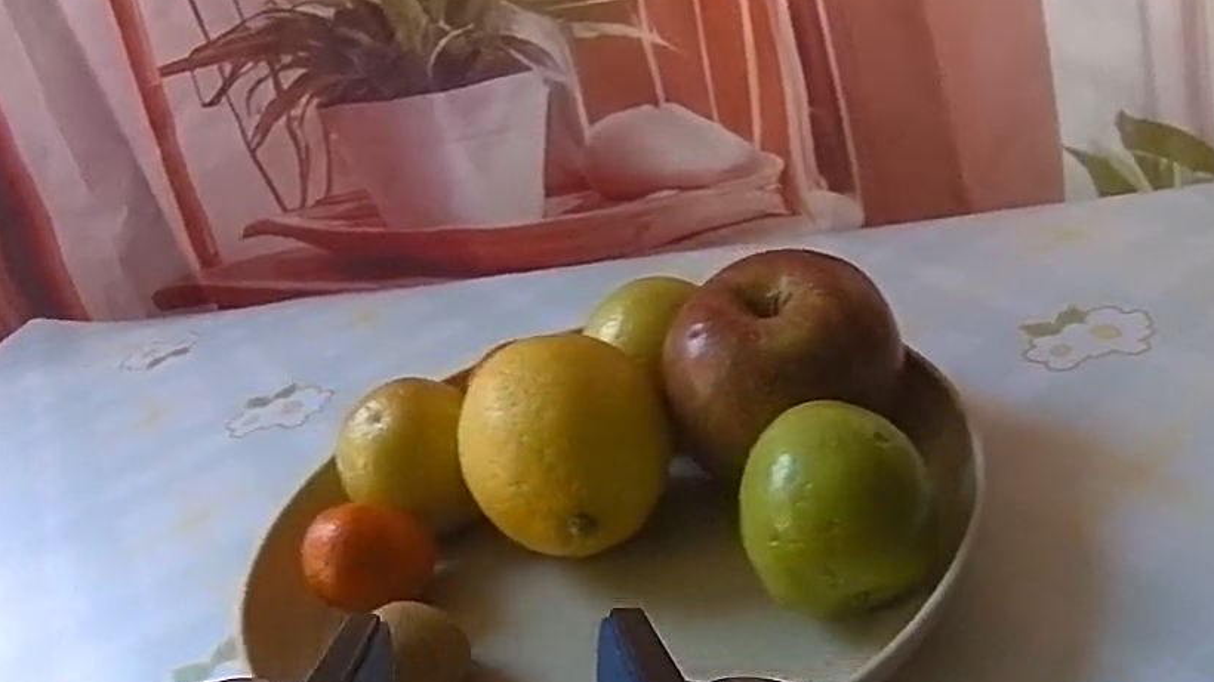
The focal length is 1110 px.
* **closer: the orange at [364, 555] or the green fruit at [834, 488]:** green fruit
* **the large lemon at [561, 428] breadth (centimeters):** 5
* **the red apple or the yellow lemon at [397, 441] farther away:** yellow lemon
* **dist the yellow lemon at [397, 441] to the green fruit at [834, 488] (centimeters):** 13
